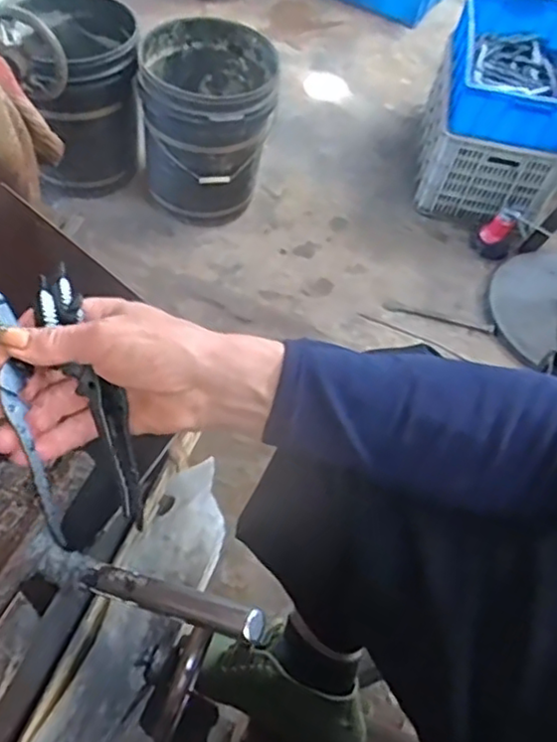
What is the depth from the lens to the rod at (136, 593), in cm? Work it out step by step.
Opposite edges: (32, 555), (264, 632)
Real size parallel to the image plane ≈ 15.2 cm
Apparent size = √((264 − 32)² + (632 − 555)²) = 244 px
Focal length ≈ 650 px
Distance from the camera = focal length × real size / apparent size = 650 × 15.2 / 244 = 40.5 cm
